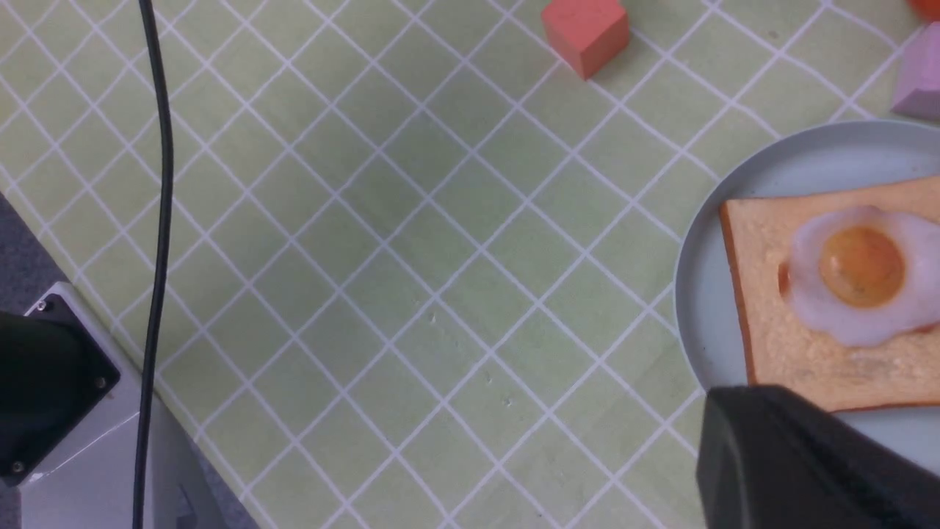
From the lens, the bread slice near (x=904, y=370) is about 318 mm away.
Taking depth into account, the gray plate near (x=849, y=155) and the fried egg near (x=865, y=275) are 74 mm apart.
